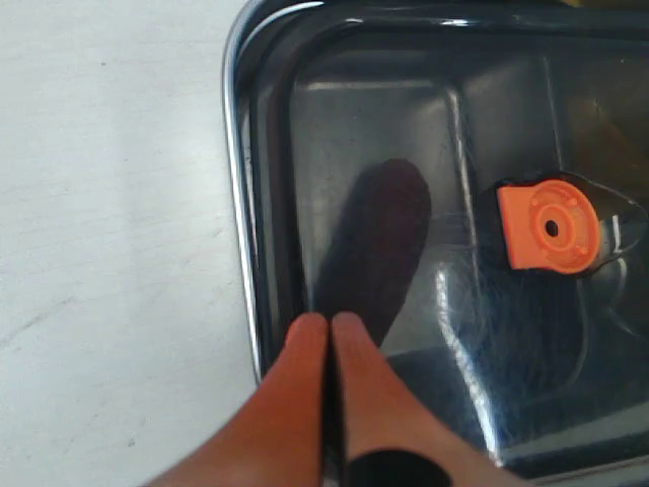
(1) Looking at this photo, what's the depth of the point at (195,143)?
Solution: Approx. 18.9 cm
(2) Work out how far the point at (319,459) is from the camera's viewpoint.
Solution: Approx. 6.5 cm
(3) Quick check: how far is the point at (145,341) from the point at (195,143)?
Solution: Approx. 7.4 cm
